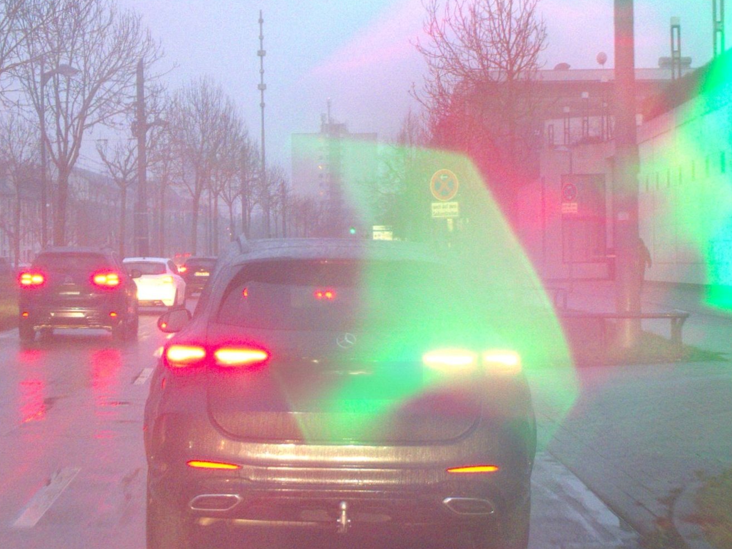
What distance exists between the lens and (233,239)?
8.29 m

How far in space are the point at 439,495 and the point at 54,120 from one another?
4427cm

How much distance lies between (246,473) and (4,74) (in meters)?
34.5

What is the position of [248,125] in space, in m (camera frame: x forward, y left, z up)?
(8.22, 0.51, 0.64)

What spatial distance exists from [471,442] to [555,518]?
494mm

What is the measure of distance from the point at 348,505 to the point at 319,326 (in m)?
0.77

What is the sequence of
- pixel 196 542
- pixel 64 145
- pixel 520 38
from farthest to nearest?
pixel 64 145, pixel 520 38, pixel 196 542

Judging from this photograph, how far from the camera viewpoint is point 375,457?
26.9 feet

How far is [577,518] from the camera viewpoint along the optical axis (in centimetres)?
818

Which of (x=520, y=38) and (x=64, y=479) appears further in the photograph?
(x=520, y=38)

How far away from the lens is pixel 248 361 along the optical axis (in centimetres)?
826

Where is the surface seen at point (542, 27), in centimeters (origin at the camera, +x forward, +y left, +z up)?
(4108, -381, 530)

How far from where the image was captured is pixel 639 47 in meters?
25.2

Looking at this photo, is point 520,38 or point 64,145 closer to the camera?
point 520,38

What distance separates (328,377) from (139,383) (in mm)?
808

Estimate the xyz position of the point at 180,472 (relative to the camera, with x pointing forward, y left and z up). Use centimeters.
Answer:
(816, 79, -84)

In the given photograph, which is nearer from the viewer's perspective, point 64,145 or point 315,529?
point 315,529

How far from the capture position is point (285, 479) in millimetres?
8192

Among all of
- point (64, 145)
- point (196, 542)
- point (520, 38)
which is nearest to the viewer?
point (196, 542)

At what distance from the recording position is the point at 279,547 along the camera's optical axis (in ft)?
26.8

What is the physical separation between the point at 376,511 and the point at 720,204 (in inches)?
1862

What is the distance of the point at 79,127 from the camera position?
5331 cm

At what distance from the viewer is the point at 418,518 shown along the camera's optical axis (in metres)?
8.19
